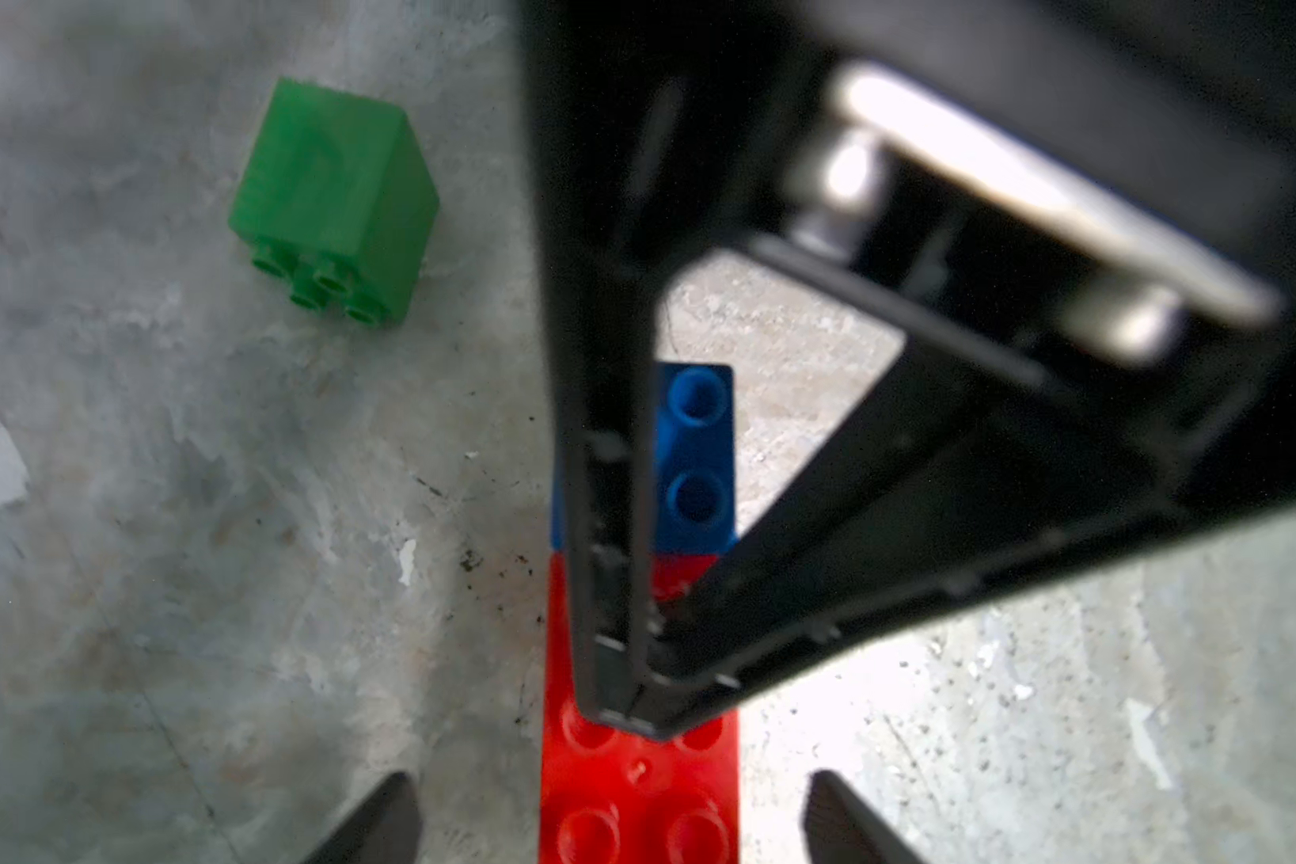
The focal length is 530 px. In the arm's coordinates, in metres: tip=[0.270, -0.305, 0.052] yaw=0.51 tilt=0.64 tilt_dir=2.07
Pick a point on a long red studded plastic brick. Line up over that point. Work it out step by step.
Long red studded plastic brick: at (638, 839)
Where the gripper would land: (611, 786)
Gap right in the picture ~ 0.003 m
Gap up in the picture ~ -0.004 m
Picture right, in the arm's axes = (cos(yaw), sin(yaw)) = (cos(0.51), sin(0.51)) = (0.873, 0.488)
Picture up, in the arm's axes = (-sin(yaw), cos(yaw)) = (-0.488, 0.873)
Move = gap right * picture right + gap up * picture up = 0.003 * (0.873, 0.488) + (-0.004) * (-0.488, 0.873) = (0.005, -0.002) m
Target = tip + move = (0.270, -0.305) + (0.005, -0.002) = (0.275, -0.307) m
Length of the move = sqrt(0.005**2 + (-0.002)**2) = 0.005 m
Lined up to begin with (within 0.02 m)? 0.005 < 0.02, so yes
